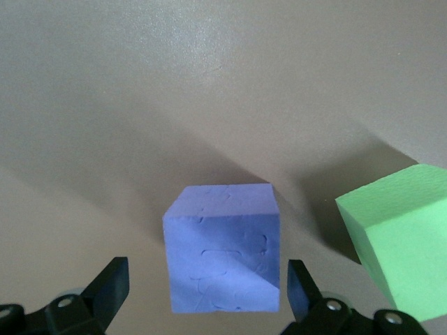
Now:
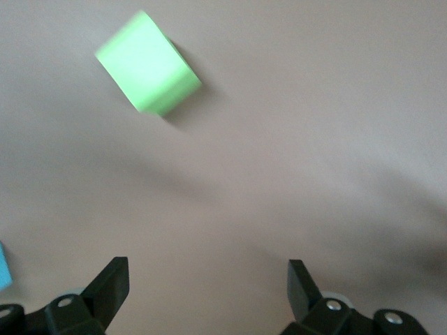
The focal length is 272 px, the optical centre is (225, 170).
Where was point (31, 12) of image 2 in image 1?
[205, 69]
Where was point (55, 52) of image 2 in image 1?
[227, 137]
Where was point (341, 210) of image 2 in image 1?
out of view
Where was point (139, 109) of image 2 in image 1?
hidden
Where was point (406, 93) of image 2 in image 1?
out of view
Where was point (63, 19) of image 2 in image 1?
[255, 91]
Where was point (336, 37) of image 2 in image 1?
out of view
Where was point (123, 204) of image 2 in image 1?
out of view
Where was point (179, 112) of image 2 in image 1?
hidden
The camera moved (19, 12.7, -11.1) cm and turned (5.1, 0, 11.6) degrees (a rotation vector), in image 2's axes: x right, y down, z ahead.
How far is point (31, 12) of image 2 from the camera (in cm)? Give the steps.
In image 1: (205, 69)
Lens distortion: small
With the camera's turn undone = (205, 69) rotated by (-5.1, 0, -11.6) degrees = (189, 101)
Parallax in x = 189 - 31 = 158 px
Pixels from centre = 189 - 225 = -36 px
Depth = (focal length * move right - pixels from centre * move ahead) / parallax = (272 * 19 - (-36) * (-11.1)) / 158 = (5168 - 399.6) / 158 = 4768.4 / 158 = 30.2 cm
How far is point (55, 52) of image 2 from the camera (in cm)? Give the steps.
In image 1: (227, 137)
Lens distortion: small
With the camera's turn undone = (227, 137) rotated by (-5.1, 0, -11.6) degrees = (223, 161)
Parallax in x = 223 - 55 = 168 px
Pixels from centre = 223 - 225 = -2 px
Depth = (focal length * move right - pixels from centre * move ahead) / parallax = (272 * 19 - (-2) * (-11.1)) / 168 = (5168 - 22.2) / 168 = 5145.8 / 168 = 30.6 cm
